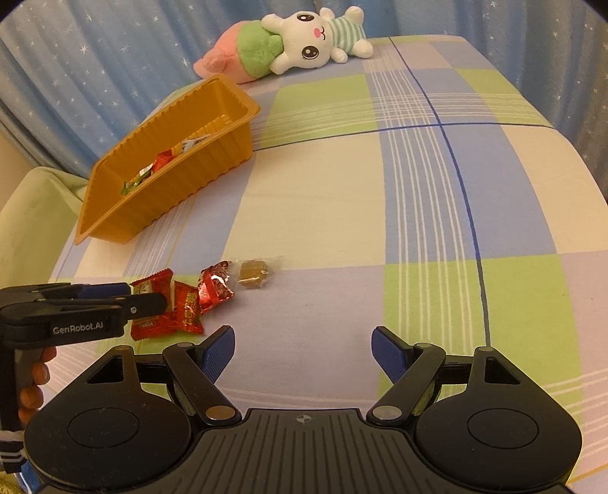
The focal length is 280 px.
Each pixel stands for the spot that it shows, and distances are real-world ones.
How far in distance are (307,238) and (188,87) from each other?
708mm

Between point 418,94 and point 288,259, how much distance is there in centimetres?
28.6

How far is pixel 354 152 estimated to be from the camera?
0.28 meters

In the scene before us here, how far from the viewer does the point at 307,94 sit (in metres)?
0.38

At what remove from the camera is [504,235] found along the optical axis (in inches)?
7.28

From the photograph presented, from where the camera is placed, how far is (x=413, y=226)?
8.52 inches

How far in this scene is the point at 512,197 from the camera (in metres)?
0.20

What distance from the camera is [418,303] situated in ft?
0.60

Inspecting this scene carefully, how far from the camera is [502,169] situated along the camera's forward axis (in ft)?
0.70

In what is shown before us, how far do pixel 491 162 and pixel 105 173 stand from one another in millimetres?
548

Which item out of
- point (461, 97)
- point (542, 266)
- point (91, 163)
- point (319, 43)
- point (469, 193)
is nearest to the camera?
point (542, 266)

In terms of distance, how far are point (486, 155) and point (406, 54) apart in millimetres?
316

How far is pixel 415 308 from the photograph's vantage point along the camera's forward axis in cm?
18.3

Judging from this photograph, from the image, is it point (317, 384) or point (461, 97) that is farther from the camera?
point (461, 97)

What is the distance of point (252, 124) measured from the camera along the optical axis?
0.38 metres

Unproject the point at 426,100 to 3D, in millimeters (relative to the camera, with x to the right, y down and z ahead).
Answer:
(157, -209, 298)

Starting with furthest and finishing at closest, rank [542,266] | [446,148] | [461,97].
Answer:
[461,97], [446,148], [542,266]

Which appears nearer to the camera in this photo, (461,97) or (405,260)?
(405,260)

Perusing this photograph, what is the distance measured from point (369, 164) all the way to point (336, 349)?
0.18 metres

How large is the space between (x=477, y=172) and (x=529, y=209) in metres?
0.06

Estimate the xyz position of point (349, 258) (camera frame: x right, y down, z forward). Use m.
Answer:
(0.035, -0.004, 0.219)

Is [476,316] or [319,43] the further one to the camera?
[319,43]

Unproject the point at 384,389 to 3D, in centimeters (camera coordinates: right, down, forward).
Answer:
(5.1, 7.9, 16.2)
